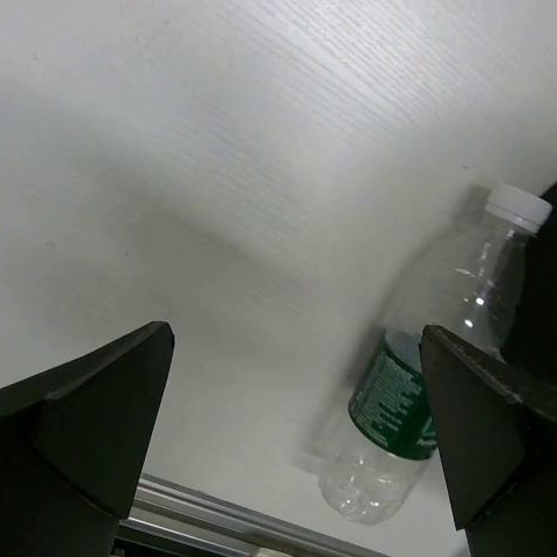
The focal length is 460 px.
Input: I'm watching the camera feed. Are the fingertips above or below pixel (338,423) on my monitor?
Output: above
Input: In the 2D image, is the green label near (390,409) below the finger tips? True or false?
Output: true
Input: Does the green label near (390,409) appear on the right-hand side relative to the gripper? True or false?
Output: true
